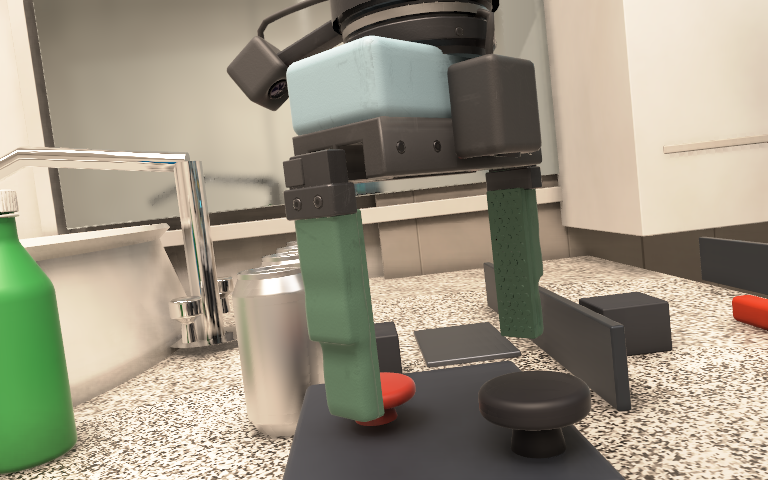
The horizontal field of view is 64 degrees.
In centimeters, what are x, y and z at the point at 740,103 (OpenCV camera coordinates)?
(50.9, -19.5, 87.3)

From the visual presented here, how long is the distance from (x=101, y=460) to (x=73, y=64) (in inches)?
37.21

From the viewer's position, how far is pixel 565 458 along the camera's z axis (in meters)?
0.256

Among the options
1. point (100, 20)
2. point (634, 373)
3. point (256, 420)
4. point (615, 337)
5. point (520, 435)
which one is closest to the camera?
point (520, 435)

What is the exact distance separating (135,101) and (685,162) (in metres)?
0.959

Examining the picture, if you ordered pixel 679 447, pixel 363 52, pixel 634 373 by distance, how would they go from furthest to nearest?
pixel 634 373 > pixel 679 447 > pixel 363 52

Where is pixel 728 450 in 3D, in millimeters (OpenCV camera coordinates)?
(195, 119, 346)

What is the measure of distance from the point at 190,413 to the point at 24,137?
0.958m

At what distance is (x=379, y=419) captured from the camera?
30.7cm

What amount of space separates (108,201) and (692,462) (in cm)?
110.4

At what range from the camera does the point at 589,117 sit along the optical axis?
102.3 centimetres

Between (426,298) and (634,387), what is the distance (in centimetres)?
50.3

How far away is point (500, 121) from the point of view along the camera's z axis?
22.0cm

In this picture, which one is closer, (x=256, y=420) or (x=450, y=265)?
(x=256, y=420)

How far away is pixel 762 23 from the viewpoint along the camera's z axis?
86.7 centimetres

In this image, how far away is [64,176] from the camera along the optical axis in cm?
116.4

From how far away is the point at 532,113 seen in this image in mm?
236

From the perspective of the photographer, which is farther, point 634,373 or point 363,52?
point 634,373

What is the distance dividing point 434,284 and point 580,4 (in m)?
0.527

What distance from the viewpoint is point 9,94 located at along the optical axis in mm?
1213

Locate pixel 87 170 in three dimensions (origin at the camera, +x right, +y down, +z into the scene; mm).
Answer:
(-565, -132, 1165)

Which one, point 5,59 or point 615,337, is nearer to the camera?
point 615,337

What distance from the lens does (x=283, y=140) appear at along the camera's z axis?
117.7 centimetres
